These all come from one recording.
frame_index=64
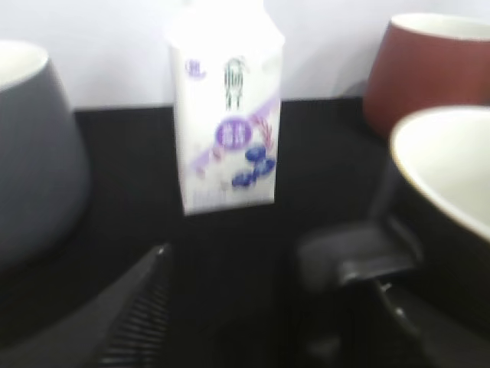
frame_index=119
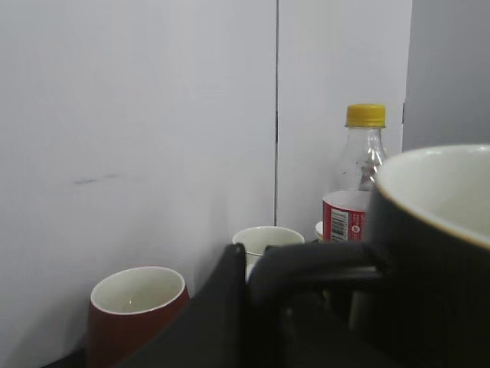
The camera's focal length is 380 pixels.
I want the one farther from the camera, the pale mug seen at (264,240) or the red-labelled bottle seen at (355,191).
The pale mug
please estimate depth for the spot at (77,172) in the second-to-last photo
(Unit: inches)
7.3 inches
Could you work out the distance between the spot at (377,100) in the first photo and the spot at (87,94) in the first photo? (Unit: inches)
9.1 inches
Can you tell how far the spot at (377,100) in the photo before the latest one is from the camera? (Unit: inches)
11.2 inches
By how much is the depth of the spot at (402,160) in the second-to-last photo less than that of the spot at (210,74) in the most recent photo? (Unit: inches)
12.9 inches
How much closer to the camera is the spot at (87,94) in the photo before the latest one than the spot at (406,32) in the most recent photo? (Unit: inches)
17.9 inches
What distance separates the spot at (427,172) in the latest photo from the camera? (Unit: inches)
4.5 inches
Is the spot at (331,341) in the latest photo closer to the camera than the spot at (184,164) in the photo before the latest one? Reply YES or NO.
YES
